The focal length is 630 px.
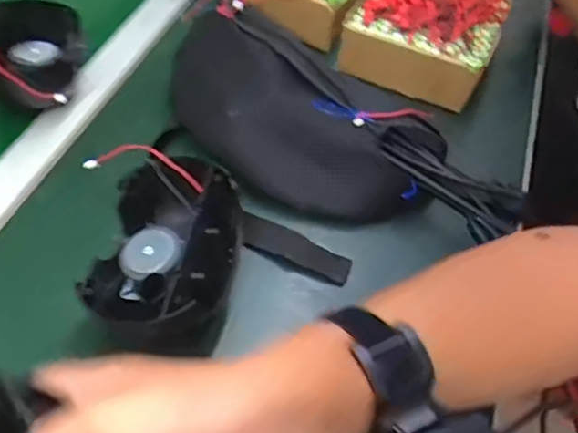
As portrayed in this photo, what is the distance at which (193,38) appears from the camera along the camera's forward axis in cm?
59.1

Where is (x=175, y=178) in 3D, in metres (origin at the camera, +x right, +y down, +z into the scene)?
(-0.083, -0.028, 0.458)

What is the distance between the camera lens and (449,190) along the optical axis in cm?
51.9

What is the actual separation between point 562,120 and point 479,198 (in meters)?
0.31

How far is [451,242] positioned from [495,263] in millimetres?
162

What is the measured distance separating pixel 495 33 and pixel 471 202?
0.20m

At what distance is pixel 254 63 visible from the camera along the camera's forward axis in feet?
1.79

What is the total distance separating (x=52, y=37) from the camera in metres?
0.58

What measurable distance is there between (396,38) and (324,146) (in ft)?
0.52

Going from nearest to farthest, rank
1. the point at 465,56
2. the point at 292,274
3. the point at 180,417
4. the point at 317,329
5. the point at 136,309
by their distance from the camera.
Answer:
the point at 180,417
the point at 317,329
the point at 136,309
the point at 292,274
the point at 465,56

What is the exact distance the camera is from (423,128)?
0.53 meters

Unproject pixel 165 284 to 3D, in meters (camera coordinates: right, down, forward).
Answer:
(-0.078, 0.043, 0.393)

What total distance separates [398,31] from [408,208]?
0.636ft

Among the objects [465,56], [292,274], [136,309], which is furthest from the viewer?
[465,56]

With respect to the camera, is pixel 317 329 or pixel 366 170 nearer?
pixel 317 329

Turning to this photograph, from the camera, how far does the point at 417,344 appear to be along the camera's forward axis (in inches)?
12.73

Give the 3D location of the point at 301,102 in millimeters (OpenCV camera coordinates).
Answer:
(10, -94, 521)

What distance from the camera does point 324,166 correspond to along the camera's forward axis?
523 mm

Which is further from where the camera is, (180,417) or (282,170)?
(282,170)

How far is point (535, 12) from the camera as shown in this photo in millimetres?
659

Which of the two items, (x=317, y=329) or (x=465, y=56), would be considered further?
(x=465, y=56)

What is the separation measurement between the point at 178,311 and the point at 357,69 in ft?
1.17

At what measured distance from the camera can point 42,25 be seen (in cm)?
57.4
